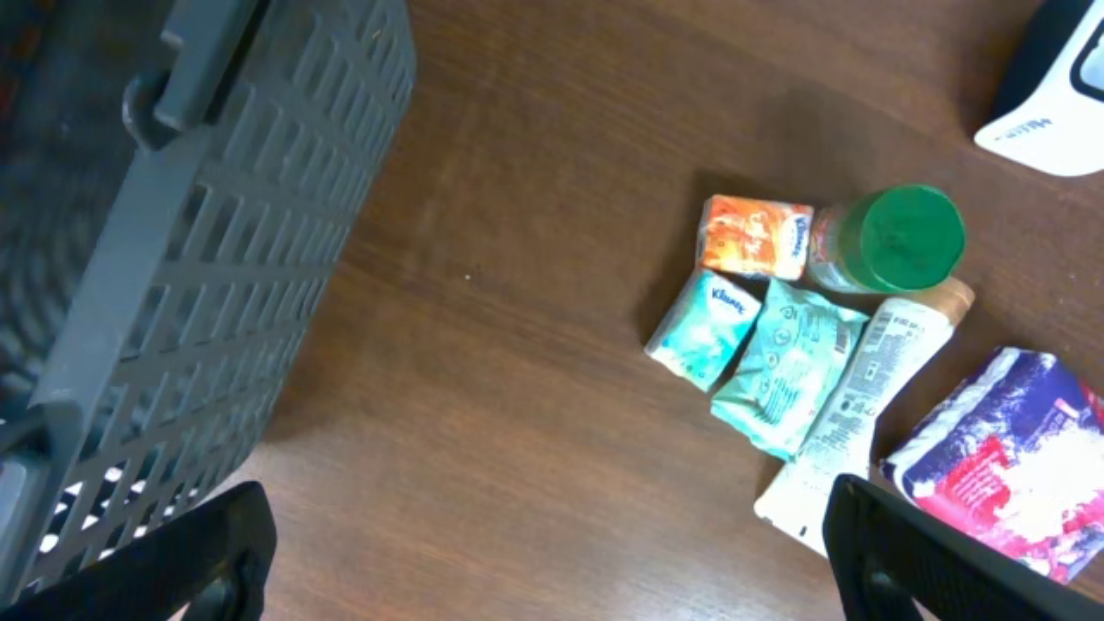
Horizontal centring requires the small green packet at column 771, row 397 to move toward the left.
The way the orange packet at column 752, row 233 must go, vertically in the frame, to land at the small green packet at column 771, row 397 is down.
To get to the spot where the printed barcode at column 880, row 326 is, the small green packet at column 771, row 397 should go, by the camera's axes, 8.1 centimetres right, 4.8 centimetres up and 0.9 centimetres forward.
